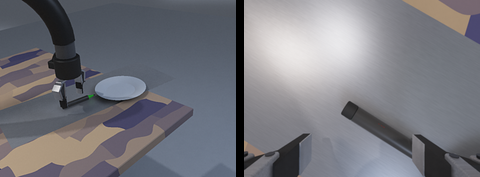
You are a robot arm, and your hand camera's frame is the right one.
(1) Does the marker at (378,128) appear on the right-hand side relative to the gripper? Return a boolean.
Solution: True
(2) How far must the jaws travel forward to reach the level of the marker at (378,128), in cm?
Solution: 1.5 centimeters.
